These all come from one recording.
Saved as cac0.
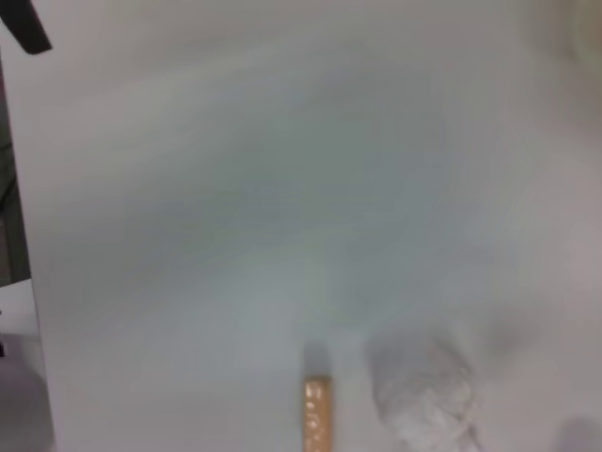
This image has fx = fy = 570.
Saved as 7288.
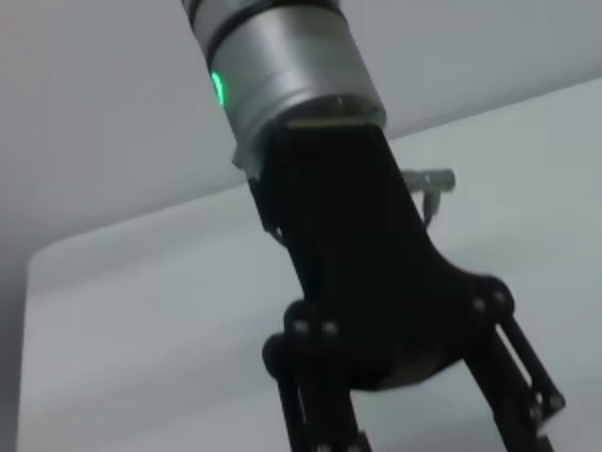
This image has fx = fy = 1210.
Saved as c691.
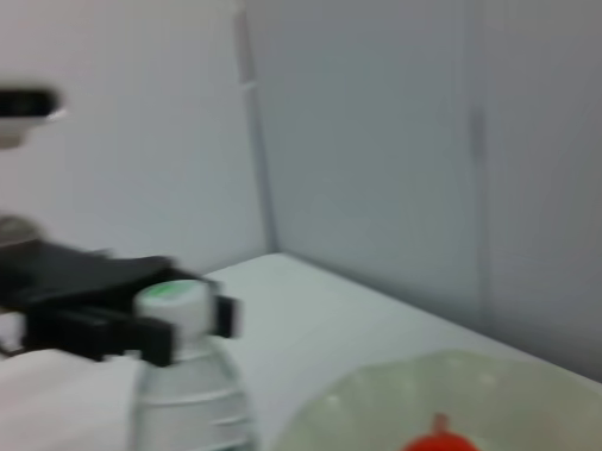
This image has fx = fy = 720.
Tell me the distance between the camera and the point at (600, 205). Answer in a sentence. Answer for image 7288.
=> The camera is separated from the point at (600, 205) by 75.0 centimetres.
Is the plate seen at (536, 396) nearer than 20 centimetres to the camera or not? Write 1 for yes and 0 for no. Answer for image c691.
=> 0
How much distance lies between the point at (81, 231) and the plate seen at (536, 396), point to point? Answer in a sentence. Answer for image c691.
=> The point at (81, 231) and the plate seen at (536, 396) sit about 58.2 centimetres from each other.
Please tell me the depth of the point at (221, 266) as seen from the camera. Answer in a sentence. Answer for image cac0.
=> The point at (221, 266) sits 28.1 centimetres from the camera.
